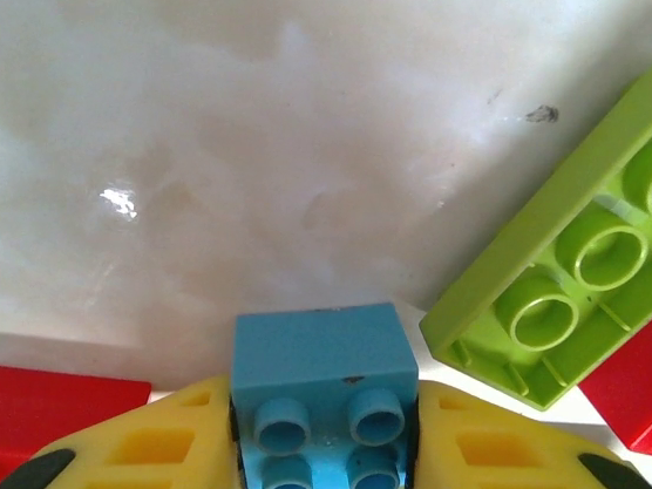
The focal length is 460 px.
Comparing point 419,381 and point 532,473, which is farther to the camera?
point 419,381

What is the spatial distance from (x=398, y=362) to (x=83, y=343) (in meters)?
0.061

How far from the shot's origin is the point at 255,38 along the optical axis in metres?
0.068

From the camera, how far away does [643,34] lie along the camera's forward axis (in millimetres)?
74

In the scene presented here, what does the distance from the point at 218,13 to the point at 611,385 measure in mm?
111

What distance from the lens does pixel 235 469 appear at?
7.3 cm

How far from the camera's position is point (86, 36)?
6.5cm

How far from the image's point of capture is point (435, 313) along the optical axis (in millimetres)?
89

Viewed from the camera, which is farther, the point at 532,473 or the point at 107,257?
the point at 107,257

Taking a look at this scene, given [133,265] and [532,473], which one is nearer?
[532,473]

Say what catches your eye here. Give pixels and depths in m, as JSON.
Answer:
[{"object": "long lime brick", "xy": [588, 255], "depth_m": 0.084}, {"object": "small blue brick", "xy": [319, 354], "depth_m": 0.082}]

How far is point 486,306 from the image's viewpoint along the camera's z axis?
82mm

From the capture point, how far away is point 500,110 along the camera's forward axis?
0.255 feet

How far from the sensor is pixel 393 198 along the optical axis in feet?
0.274

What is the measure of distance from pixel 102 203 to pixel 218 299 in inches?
1.08

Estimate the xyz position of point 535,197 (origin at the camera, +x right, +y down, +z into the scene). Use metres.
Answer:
(0.037, -0.008, 0.081)

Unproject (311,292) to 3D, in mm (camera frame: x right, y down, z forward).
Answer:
(-3, 9, 91)
